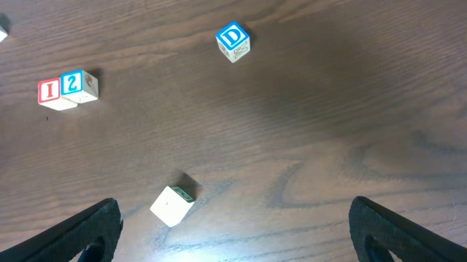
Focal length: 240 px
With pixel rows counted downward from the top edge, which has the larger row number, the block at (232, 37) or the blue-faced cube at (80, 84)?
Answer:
the blue-faced cube
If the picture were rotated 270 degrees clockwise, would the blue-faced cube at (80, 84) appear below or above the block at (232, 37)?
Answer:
below
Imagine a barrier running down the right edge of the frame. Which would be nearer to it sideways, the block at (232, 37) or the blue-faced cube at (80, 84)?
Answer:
the block
